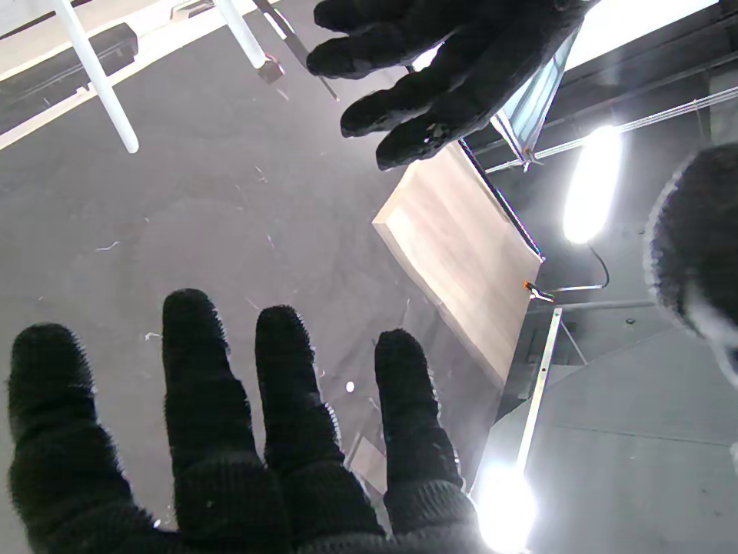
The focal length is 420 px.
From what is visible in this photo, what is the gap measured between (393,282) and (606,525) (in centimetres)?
161.6

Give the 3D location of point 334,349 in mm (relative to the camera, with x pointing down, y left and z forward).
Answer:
(127, 61, 733)

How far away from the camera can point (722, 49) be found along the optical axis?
145.95 inches

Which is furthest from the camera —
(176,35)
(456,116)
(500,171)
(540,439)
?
(500,171)

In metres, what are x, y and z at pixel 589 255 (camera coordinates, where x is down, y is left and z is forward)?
(-0.178, -1.780, 3.566)

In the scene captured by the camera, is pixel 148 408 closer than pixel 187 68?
Yes

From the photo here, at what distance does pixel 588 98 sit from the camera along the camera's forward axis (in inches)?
183.78

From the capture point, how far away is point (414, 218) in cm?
96.9

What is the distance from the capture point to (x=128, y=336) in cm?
50.8

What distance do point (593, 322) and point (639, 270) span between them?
52.7 centimetres

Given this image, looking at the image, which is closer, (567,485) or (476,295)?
(476,295)

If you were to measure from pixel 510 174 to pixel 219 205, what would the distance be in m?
4.82

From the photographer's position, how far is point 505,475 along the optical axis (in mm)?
2004

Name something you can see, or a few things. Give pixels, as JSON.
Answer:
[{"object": "antennas", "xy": [98, 81]}]

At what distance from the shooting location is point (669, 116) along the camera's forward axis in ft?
12.98

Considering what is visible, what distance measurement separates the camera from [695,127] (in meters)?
3.76

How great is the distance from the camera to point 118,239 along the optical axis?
1.683ft

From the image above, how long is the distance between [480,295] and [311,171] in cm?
57.5
